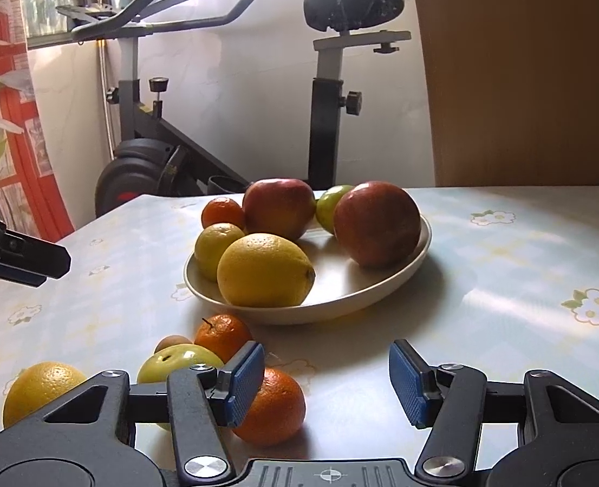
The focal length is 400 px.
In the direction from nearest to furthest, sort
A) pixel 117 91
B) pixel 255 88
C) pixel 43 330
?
pixel 43 330
pixel 117 91
pixel 255 88

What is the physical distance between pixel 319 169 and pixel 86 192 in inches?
35.98

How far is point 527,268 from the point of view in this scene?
26.7cm

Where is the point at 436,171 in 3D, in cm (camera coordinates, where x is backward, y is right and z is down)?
(-50.8, 17.8, -9.5)

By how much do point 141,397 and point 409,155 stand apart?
1100 millimetres

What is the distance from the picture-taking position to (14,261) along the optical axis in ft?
0.574

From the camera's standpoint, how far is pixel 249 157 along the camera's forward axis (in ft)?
4.222

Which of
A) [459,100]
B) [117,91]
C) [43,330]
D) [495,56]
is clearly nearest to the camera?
[43,330]

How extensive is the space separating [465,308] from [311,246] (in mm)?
159

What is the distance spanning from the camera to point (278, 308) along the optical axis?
24.6 centimetres

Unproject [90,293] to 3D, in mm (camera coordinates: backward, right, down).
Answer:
(-373, -213, 49)

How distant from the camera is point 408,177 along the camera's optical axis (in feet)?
3.669

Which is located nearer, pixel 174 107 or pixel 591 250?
pixel 591 250

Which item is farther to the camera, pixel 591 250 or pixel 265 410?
pixel 591 250

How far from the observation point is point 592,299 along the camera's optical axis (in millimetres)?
216

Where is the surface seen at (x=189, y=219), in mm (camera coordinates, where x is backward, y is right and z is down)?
(-524, -145, -32)

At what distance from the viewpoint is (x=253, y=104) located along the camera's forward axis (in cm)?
120.9

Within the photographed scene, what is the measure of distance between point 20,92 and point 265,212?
825mm

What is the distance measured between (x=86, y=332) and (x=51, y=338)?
0.040 meters

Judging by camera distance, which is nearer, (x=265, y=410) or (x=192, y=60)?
(x=265, y=410)

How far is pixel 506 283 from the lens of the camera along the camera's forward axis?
257 mm

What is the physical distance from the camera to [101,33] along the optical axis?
737 mm

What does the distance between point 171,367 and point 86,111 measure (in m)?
1.454
